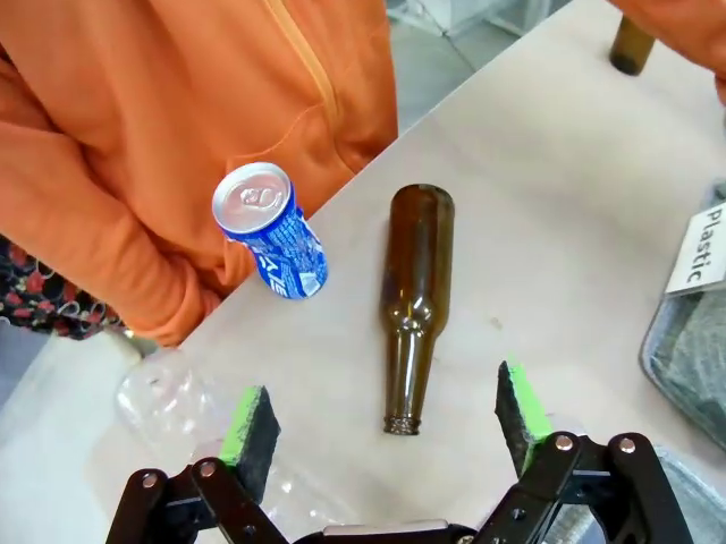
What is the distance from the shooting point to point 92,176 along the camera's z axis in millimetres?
264

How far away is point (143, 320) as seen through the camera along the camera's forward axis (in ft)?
1.141

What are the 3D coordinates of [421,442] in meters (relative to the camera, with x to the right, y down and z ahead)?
(0.045, 0.127, 0.298)

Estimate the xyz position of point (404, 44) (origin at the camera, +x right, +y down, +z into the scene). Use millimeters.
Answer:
(202, -1146, 1792)

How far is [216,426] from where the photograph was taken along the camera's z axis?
12.47 inches

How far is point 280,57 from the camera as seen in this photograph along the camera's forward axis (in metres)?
0.292

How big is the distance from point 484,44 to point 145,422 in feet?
6.805

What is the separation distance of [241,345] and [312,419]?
0.091 meters

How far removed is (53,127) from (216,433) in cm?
27.2

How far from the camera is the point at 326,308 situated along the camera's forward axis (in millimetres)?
349

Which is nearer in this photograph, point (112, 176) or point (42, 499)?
point (112, 176)

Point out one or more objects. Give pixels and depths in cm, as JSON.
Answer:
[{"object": "table", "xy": [545, 227], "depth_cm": 35.5}, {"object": "blue can", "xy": [270, 232], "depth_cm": 24.4}]

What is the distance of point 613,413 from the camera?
0.933ft

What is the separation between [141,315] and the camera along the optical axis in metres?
0.342

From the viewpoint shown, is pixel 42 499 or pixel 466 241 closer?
pixel 466 241

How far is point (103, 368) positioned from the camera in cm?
113.4

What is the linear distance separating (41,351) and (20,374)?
0.154 meters

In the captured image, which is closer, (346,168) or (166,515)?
(166,515)
